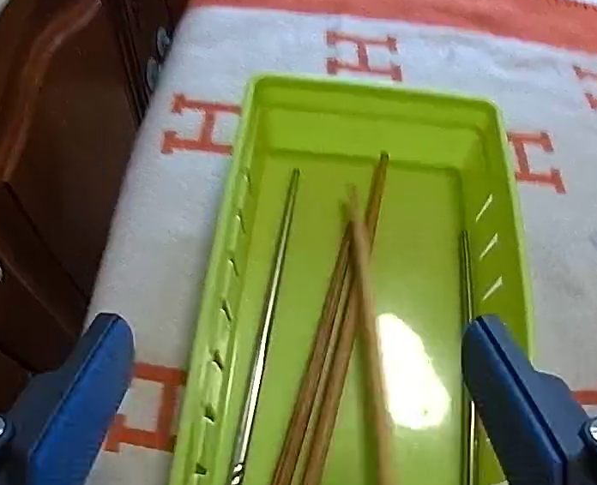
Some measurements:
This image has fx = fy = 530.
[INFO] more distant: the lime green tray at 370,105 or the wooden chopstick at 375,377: The lime green tray
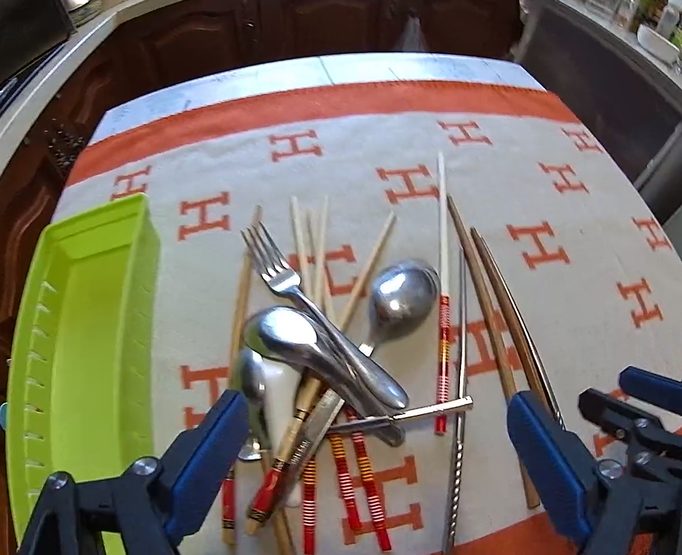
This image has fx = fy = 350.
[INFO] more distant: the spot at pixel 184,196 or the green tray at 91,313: The spot at pixel 184,196
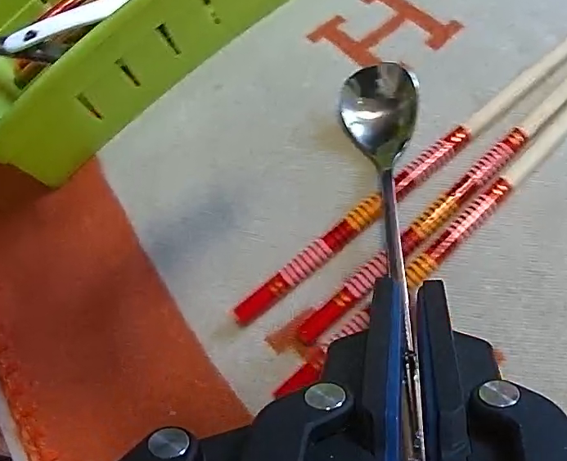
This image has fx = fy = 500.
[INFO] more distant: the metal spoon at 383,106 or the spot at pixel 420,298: The metal spoon at 383,106
